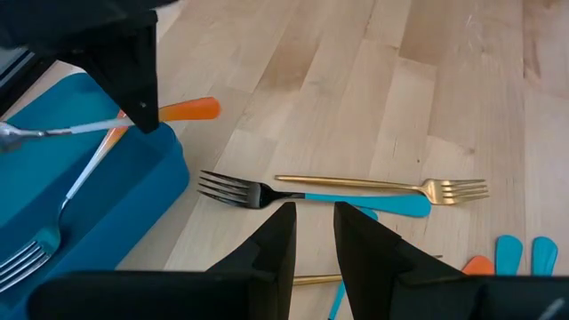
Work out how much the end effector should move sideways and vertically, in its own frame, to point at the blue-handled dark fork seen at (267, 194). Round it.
3 centimeters to the left; 6 centimeters down.
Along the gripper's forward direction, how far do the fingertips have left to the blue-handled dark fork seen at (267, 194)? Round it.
Approximately 14 centimeters.
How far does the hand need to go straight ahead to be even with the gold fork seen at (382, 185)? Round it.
Approximately 14 centimeters.
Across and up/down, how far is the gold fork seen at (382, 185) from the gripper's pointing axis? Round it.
8 centimeters to the right; 5 centimeters down.
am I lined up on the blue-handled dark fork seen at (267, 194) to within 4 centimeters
No.
